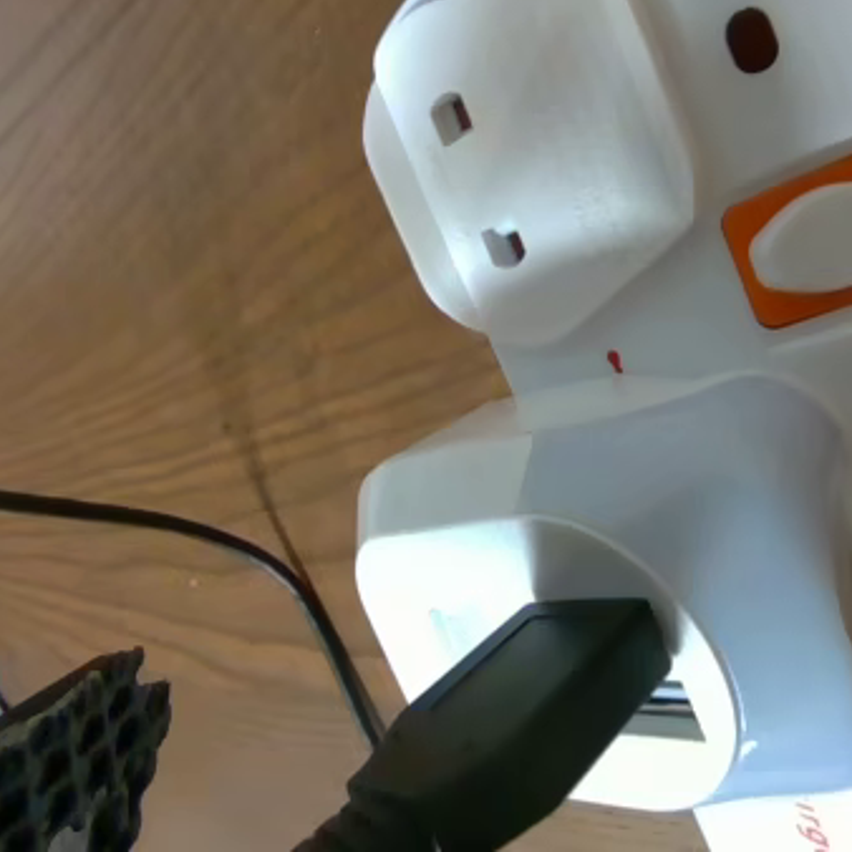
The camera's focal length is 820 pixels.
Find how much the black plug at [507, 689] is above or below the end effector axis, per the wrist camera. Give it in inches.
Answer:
up by 0.8
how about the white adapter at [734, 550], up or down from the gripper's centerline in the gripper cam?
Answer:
up
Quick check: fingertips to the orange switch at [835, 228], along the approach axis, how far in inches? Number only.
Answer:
0.7
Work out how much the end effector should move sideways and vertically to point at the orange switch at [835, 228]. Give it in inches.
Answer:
right by 1.3, then up by 2.0
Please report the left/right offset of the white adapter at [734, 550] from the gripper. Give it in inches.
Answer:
right by 0.8
